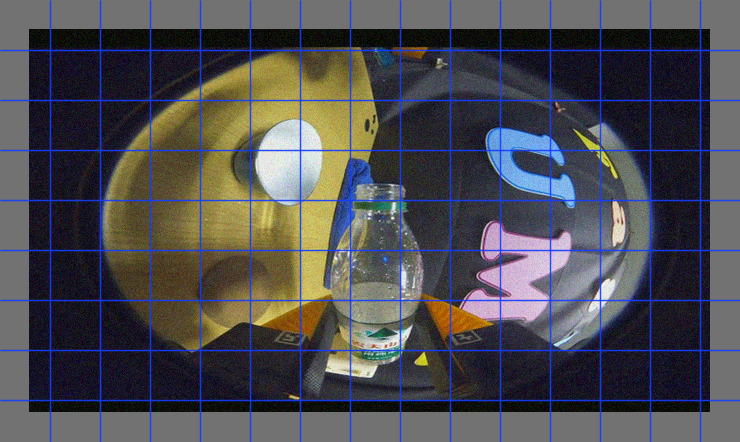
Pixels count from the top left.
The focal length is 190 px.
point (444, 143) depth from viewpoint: 44.2cm
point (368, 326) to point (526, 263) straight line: 48.3cm
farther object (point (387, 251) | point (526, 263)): point (526, 263)
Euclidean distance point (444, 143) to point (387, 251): 47.8cm
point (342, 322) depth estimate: 10.7cm
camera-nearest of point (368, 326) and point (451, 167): point (368, 326)
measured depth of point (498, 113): 35.2cm
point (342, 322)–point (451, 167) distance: 46.9cm
